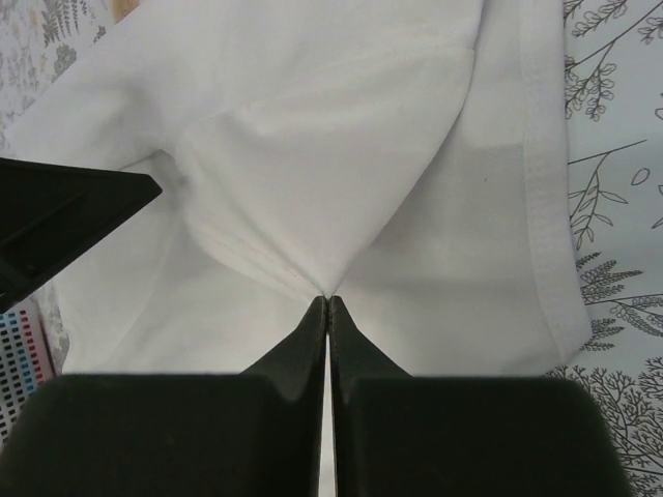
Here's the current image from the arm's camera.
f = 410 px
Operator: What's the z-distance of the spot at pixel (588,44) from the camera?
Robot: Maybe 5.4 in.
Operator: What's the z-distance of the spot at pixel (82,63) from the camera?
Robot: Maybe 13.7 in.
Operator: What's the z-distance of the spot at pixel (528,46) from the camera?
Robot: Maybe 5.8 in.
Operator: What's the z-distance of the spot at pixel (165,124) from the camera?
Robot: Maybe 11.5 in.
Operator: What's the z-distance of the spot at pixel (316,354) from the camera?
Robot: Maybe 3.6 in.
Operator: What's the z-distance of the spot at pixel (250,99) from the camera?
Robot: Maybe 9.1 in.
